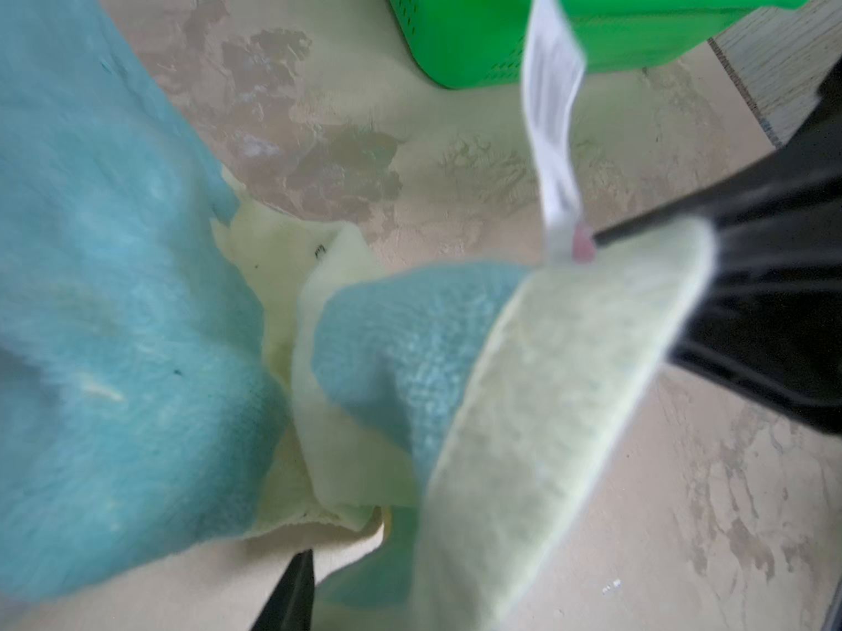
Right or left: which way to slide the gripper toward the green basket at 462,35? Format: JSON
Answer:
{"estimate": "right"}
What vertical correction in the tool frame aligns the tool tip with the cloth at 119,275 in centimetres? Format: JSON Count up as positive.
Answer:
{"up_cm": 6}
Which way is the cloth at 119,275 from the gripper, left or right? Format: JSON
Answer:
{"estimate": "left"}
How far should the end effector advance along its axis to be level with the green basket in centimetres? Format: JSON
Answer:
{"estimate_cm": 21}
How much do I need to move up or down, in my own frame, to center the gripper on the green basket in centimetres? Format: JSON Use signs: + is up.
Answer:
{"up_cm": 13}
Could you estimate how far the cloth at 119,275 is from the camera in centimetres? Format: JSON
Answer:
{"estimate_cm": 8}
